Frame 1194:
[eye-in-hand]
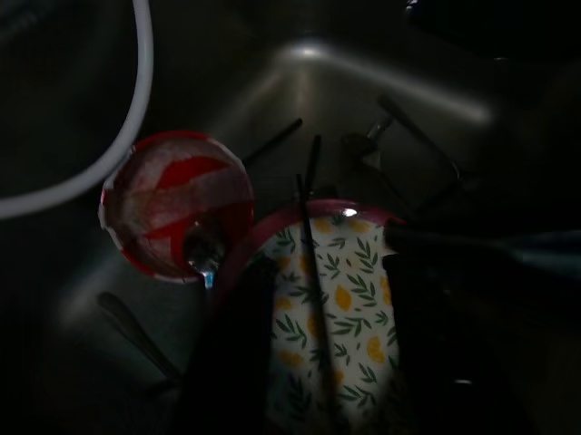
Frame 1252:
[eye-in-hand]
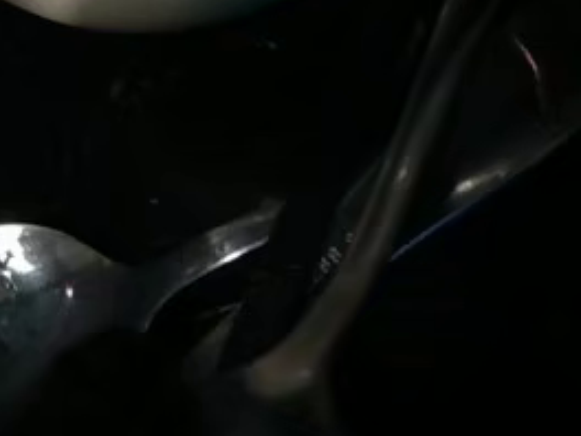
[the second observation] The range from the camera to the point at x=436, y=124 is 8.1 centimeters.
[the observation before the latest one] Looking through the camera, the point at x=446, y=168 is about 38.6 centimeters away.
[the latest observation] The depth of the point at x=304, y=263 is 8.3 centimeters.
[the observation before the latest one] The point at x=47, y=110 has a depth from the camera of 22.2 centimeters.
